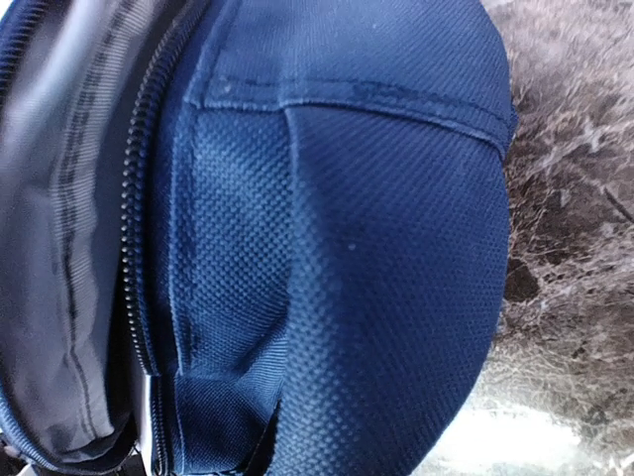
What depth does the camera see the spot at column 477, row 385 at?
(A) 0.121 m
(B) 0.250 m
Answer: A
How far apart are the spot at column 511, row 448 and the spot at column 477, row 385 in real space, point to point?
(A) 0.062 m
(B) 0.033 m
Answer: B
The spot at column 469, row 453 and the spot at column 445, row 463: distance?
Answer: 0.015 m
